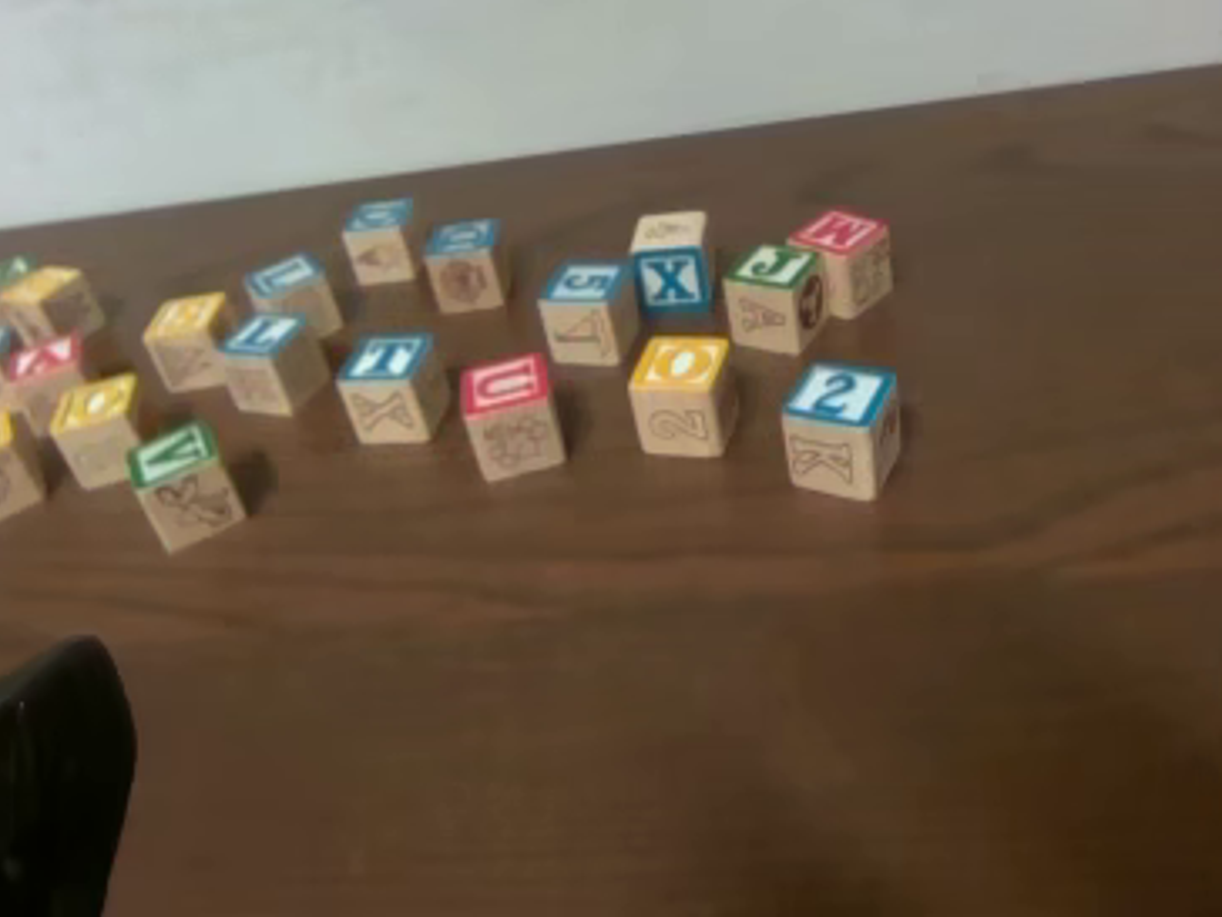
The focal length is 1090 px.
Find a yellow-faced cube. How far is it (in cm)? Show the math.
Position in the image: (679, 381)
Edge pixels: (681, 337), (681, 455)
Size in pixels = 455 - 337 = 118 px
True size ~ 4.1 cm
Depth = focal length * true size / size in pixels = 1090 * 4.1 / 118 = 37.9 cm
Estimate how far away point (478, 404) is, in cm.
37.9
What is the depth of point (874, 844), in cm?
25.2
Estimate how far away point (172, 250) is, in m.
0.613
